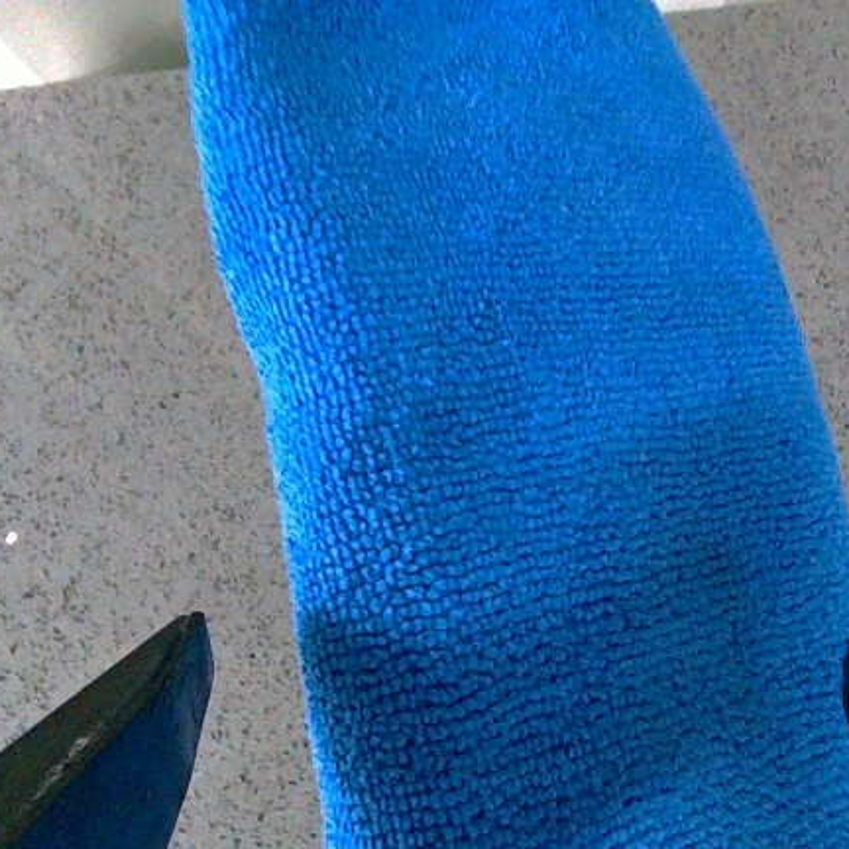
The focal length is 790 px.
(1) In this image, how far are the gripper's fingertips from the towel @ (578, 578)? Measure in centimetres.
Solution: 1.4 cm
